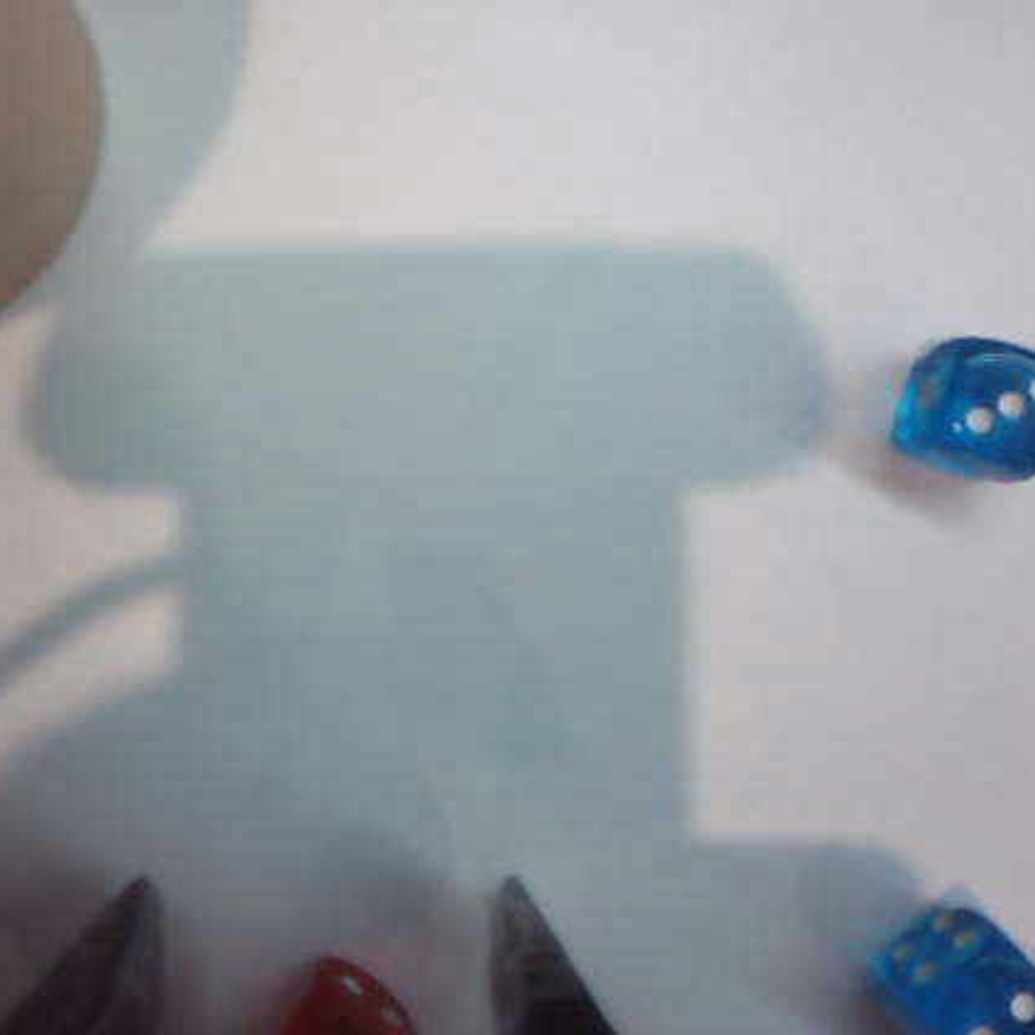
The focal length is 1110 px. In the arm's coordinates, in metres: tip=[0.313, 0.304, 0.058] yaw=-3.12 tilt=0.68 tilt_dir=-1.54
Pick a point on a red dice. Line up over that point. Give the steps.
Red dice: at (345, 999)
Spot straight below the gripper: (350, 825)
Gap right in the image ≈ 0.001 m
Gap up in the image ≈ -0.015 m
Image right, in the arm's axes = (cos(yaw), sin(yaw)) = (cos(-3.12), sin(-3.12)) = (-1.000, -0.022)
Image up, in the arm's axes = (-sin(yaw), cos(yaw)) = (0.022, -1.000)
Move = gap right · image right + gap up · image up = 0.001 · (-1.000, -0.022) + (-0.015) · (0.022, -1.000) = (-0.001, 0.015) m
Goal = tip + move = (0.313, 0.304) + (-0.001, 0.015) = (0.312, 0.319) m
Length of the move = √((-0.001)² + 0.015²) = 0.015 m
Lined up to begin with (within 0.02 m)? 0.015 < 0.02, so yes
